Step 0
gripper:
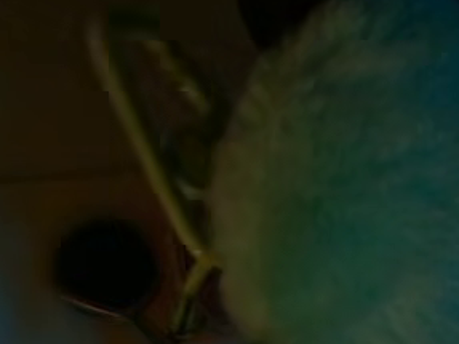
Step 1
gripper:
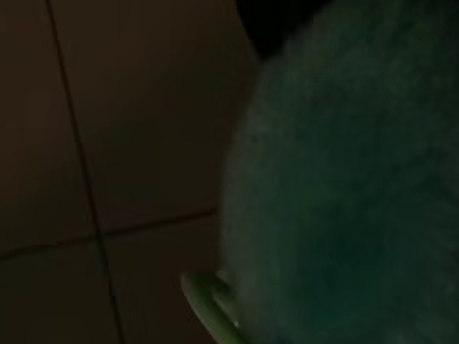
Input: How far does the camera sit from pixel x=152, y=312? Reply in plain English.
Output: Estimated at 60.8 cm.
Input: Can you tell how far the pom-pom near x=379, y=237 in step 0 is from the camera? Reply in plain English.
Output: Roughly 6.3 cm from the viewpoint.
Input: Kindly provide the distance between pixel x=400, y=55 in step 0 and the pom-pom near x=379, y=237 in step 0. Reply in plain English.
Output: The distance is about 1.9 cm.
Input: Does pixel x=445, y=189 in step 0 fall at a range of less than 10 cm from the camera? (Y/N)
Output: Y.
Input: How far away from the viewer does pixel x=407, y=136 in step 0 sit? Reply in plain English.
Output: Around 6.3 cm.
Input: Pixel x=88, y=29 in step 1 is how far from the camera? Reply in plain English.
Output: 62.5 cm, roughly.
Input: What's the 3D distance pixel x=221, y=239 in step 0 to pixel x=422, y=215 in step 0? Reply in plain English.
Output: roughly 2.4 cm
